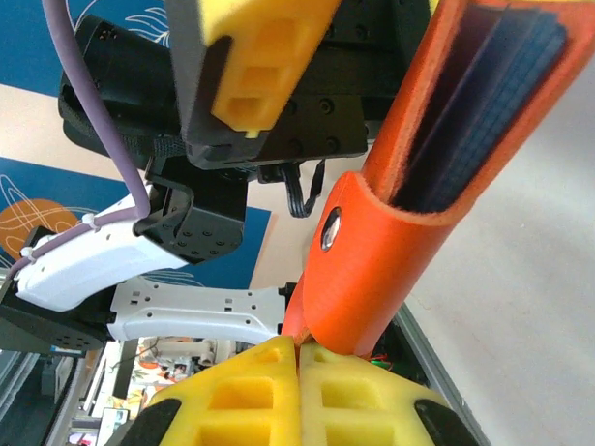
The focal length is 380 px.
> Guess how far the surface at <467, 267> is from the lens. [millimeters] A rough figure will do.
Roughly 387mm.
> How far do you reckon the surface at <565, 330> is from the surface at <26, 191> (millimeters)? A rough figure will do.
That's roughly 795mm.
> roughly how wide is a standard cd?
a standard cd is about 12 cm across.
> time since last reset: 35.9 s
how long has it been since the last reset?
35.9 s
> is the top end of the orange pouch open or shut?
open
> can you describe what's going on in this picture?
yellow ribbed gripper fingers at the bottom are pinching an orange leather-looking pouch with something dark blue inside. a black and white robot arm with a purple cable is on the left, and there's a pale surface on the right. blue panels with white line patterns and a cluttered workspace show up in the background.
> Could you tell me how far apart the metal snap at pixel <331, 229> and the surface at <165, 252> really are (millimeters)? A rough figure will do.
Looks like 240mm.
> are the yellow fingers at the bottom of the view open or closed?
they're closed, with the tips pinched together on the edge of the orange pouch.
